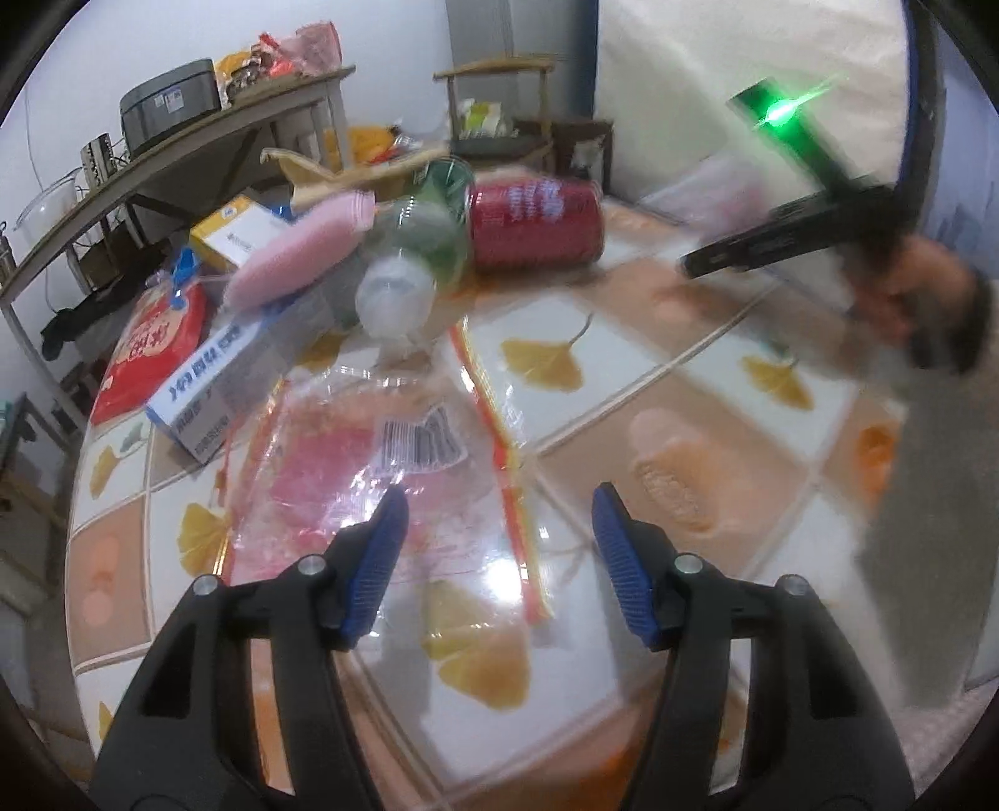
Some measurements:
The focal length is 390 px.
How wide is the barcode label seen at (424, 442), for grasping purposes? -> Looks like 37 millimetres.
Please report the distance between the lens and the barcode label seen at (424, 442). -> 172 millimetres, roughly.
